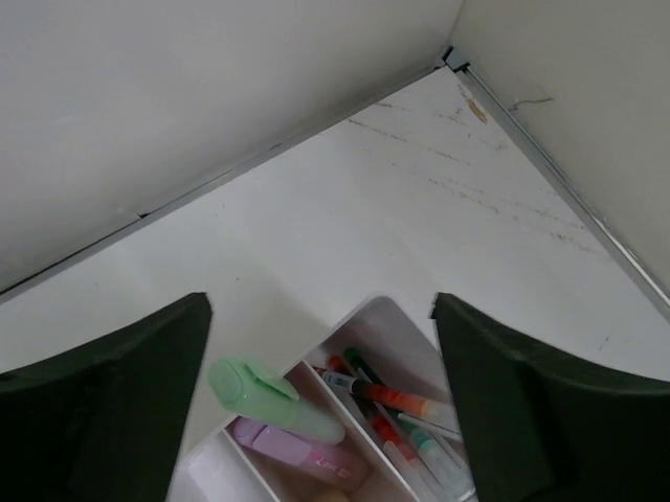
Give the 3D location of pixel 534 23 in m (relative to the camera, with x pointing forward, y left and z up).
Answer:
(0.357, -0.173, 0.206)

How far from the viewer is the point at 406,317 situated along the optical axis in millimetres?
187

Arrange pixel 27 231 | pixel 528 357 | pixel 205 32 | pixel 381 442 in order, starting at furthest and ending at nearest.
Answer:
1. pixel 27 231
2. pixel 205 32
3. pixel 381 442
4. pixel 528 357

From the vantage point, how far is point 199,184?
1.171 feet

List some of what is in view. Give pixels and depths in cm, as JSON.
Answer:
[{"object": "purple highlighter", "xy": [289, 443], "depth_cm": 21.2}, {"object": "green highlighter", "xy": [275, 401], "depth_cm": 16.3}]

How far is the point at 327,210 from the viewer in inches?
13.53

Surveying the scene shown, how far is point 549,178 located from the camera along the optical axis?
397 millimetres

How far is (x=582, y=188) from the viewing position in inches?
15.85

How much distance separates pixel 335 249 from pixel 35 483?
10.81 inches

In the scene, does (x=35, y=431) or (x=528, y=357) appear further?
(x=528, y=357)

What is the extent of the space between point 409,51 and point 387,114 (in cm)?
8.8

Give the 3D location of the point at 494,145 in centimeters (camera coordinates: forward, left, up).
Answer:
(39.1, -15.0, 10.7)

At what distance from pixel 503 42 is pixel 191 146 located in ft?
1.015

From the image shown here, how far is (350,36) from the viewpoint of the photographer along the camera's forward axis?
1.118 feet

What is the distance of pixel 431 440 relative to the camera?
199mm

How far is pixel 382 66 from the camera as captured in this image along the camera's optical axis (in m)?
0.406

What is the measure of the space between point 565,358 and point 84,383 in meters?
0.097

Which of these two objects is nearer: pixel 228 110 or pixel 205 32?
pixel 205 32
